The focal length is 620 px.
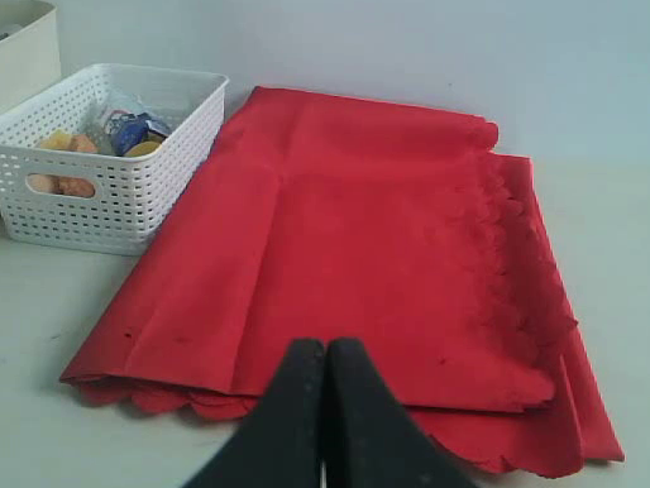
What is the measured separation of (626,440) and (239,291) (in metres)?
0.257

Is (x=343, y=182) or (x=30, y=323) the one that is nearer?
(x=30, y=323)

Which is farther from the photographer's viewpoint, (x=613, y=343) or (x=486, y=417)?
(x=613, y=343)

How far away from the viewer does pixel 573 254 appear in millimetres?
528

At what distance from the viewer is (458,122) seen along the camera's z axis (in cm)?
64.6

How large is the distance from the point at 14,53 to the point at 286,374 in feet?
1.709

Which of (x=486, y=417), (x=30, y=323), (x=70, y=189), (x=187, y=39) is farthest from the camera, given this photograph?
(x=187, y=39)

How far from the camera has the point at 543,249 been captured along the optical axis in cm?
49.2

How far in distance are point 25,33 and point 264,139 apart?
0.752 feet

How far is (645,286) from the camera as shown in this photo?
49.4 cm

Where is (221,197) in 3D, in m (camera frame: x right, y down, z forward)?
(-0.087, -0.039, 0.526)

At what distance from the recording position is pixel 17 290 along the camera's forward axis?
1.483 ft

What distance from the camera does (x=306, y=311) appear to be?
431 millimetres

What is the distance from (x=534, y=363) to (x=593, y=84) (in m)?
0.366

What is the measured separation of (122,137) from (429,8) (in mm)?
321

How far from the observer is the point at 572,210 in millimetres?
591

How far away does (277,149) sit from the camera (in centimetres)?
61.5

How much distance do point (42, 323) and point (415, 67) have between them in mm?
428

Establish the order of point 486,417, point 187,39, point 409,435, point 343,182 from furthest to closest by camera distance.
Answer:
point 187,39, point 343,182, point 486,417, point 409,435

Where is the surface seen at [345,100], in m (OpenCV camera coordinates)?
(0.022, -0.153, 0.658)

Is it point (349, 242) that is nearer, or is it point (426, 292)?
point (426, 292)

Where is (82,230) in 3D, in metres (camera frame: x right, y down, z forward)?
(-0.190, -0.011, 0.491)

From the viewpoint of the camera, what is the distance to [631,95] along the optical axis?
63.9 cm
